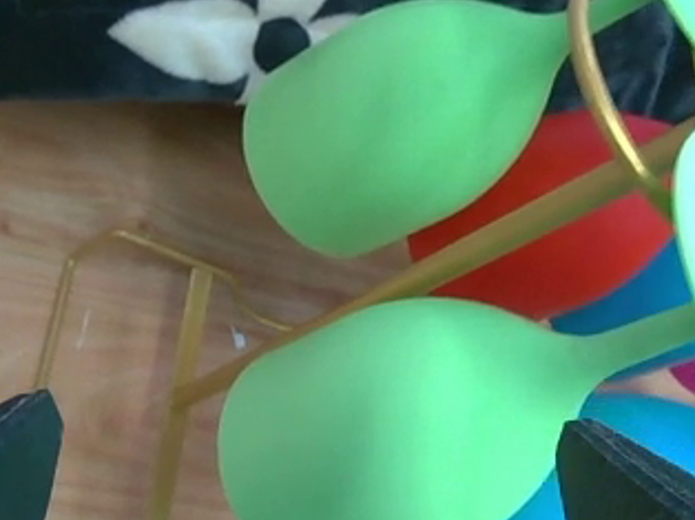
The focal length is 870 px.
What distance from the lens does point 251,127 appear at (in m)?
0.30

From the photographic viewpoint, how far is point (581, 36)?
18.5 cm

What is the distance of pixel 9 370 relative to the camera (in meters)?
0.42

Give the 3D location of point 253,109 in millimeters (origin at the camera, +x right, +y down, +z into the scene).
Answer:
(-32, -51, 296)

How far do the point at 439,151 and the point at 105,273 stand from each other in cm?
24.7

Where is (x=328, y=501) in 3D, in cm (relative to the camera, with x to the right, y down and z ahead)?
(-0.5, 6.9, 24.2)

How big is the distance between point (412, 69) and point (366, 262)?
0.32m

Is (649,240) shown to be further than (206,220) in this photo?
No

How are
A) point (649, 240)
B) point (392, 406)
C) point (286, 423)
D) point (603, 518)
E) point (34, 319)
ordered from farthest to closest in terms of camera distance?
point (34, 319), point (649, 240), point (286, 423), point (392, 406), point (603, 518)

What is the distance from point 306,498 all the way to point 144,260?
10.46 inches

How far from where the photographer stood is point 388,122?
278 mm

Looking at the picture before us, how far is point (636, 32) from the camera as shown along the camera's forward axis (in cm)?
50.1

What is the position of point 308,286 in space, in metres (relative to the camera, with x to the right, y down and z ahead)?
(-0.025, 0.017, 0.549)

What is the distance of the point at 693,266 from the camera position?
16.0cm

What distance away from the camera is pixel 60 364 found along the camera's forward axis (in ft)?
1.42

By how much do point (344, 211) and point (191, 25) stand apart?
0.473ft

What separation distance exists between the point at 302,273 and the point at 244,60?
0.17 metres

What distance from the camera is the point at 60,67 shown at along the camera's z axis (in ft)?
1.26

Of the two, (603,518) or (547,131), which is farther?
(547,131)

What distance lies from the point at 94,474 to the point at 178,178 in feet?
0.60

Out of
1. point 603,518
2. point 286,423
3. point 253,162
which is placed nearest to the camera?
point 603,518

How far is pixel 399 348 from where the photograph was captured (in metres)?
0.23

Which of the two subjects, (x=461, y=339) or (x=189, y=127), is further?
(x=189, y=127)
